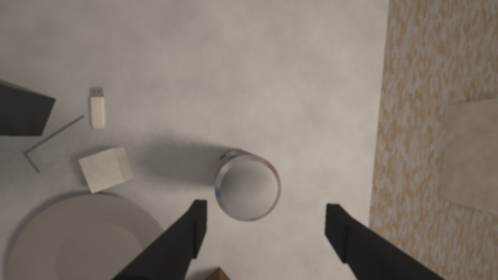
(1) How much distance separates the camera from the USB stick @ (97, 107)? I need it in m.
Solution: 0.292
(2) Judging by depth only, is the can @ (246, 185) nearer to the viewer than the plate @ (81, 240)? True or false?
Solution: true
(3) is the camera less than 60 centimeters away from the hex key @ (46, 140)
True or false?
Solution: true
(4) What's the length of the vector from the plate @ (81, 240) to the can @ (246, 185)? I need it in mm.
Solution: 239
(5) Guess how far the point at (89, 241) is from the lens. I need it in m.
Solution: 0.294
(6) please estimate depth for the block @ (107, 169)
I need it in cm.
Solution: 26.8
